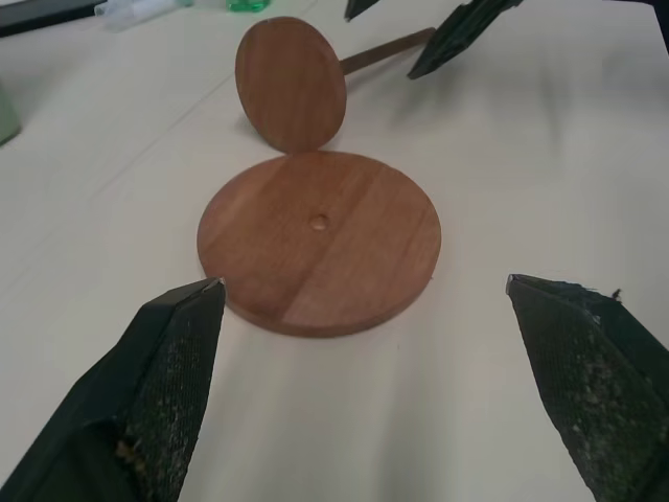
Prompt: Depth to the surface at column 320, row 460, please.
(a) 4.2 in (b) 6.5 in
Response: b

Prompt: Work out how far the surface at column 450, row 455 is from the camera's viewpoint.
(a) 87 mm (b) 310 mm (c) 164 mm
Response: c

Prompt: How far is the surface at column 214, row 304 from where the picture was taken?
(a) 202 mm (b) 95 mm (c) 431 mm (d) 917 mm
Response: b

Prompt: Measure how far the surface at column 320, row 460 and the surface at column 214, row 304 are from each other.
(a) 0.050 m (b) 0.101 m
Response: b

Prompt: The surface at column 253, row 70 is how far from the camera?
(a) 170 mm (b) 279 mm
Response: b

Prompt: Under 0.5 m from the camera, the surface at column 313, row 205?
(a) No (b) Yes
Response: b

